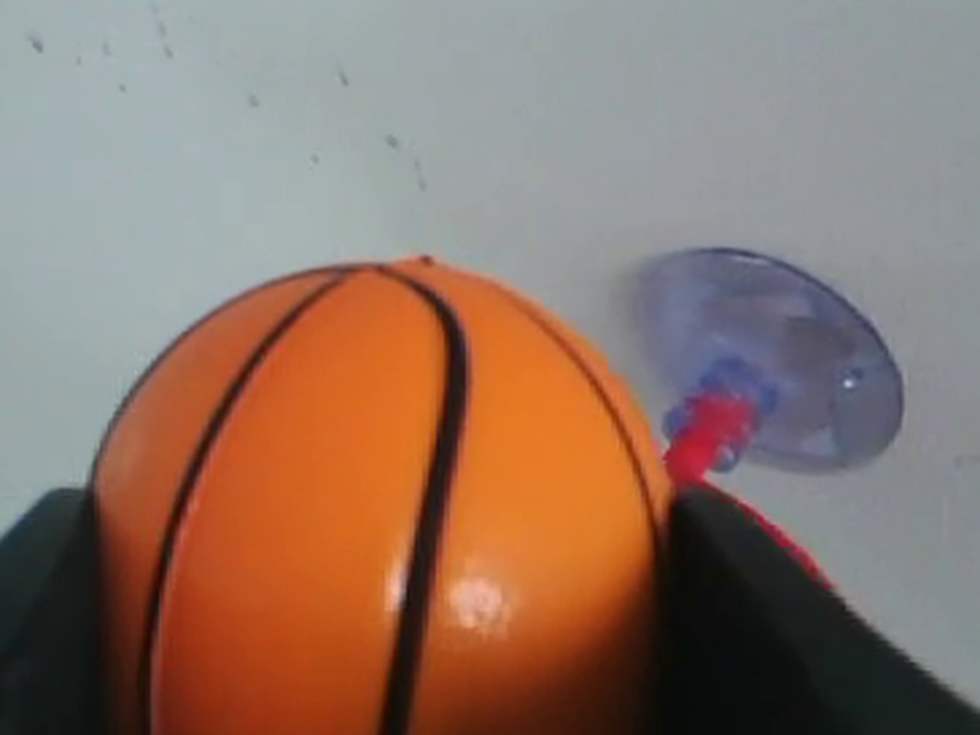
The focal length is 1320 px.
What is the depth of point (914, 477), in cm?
18.6
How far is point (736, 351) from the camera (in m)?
0.189
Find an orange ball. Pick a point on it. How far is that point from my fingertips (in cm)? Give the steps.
Where the fingertips would meet: at (383, 586), depth ≈ 12.0 cm
Orange ball: at (378, 488), depth ≈ 10.0 cm
Forward = object depth − fingertip depth = 10.0 − 12.0 = -2.0 cm
Right of the fingertips ≈ 0.0 cm
Down from the fingertips ≈ -1.3 cm
Straight-line distance = √(forward² + right² + down²) = √((-2.0)² + 0.0² + (-1.3)²) = 2.4 cm
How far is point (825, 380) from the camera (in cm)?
18.3
